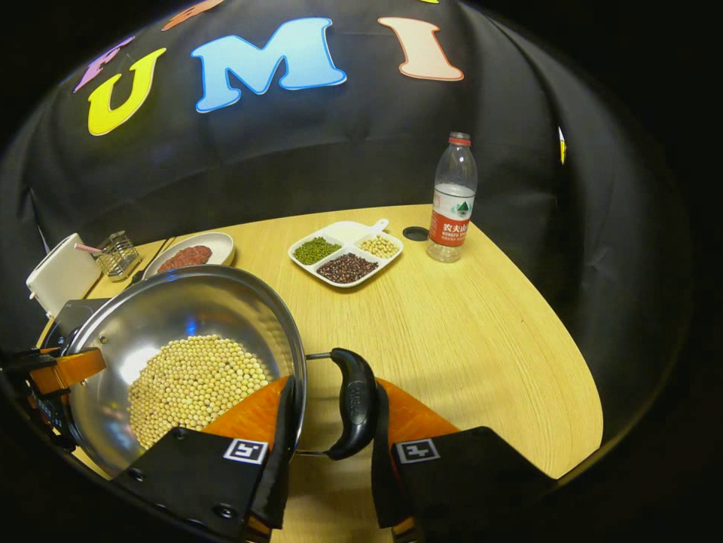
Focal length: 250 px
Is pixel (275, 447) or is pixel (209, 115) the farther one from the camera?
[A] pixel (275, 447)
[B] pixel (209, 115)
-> B
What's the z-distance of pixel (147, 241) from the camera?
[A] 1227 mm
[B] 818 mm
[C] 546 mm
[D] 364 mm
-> C
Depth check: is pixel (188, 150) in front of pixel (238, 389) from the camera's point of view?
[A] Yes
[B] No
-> B
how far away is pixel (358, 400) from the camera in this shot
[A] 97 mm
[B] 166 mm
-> A
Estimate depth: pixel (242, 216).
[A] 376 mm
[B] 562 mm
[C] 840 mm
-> B
